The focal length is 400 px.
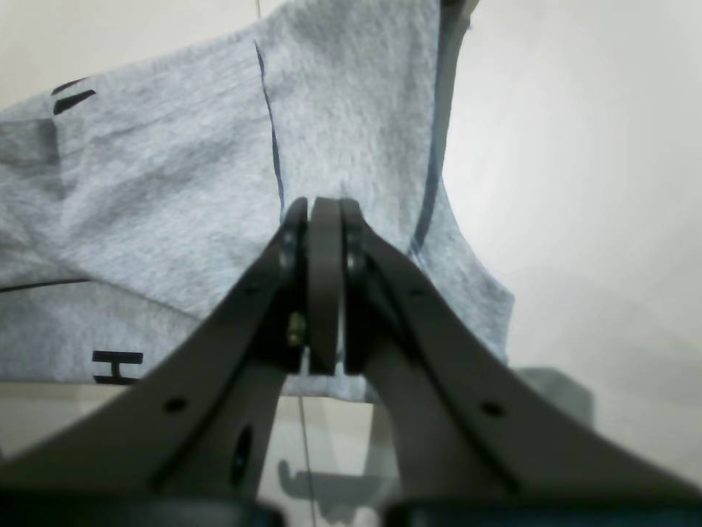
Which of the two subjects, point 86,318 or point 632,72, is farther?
point 86,318

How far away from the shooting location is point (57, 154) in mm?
215

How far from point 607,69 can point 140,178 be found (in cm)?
21.9

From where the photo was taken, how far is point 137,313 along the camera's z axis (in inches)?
8.51

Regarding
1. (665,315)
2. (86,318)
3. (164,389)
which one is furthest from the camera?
(86,318)

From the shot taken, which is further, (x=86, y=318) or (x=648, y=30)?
(x=86, y=318)

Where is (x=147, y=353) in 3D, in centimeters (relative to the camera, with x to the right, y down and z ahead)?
(-11.2, 5.0, 21.5)

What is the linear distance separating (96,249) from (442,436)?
219 mm

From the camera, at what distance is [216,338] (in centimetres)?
7.1

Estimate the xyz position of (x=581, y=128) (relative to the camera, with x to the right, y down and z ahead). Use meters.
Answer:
(0.093, -0.055, 0.166)

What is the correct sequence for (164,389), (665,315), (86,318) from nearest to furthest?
1. (164,389)
2. (665,315)
3. (86,318)

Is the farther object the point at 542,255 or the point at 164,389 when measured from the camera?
the point at 542,255

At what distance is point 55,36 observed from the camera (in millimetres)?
236

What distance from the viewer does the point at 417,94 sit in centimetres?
15.3

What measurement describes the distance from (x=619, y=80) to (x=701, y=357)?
11.1 centimetres

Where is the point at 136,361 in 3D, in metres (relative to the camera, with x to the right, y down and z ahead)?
(-0.120, 0.055, 0.217)

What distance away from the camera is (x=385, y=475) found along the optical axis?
18.6cm

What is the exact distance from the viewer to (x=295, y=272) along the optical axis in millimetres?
95

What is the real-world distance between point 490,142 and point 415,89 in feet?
0.141

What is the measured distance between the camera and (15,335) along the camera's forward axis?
236mm

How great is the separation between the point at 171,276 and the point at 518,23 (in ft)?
0.640

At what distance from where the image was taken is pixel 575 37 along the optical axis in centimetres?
16.6

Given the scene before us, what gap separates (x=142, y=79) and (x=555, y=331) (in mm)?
232
